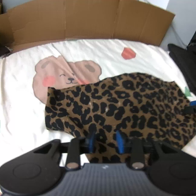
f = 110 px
Prompt: What is the distance between the camera and the leopard-print garment located at column 121, row 108? Tell me briefly.
Response: Somewhere near 0.193 metres.

Prompt: What is the distance between the camera and the bed sheet located at column 16, row 93? Tell me briefly.
Response: Somewhere near 0.236 metres.

Prompt: What is the distance between the camera and point column 175, row 26? Tell me briefly.
Response: Somewhere near 0.342 metres.

Prompt: What is the distance between the camera and point column 55, row 58? Tell me briefly.
Response: Somewhere near 0.311 metres.

Prompt: What is the distance between the camera and point column 86, row 172? Tell me briefly.
Response: Somewhere near 0.051 metres.

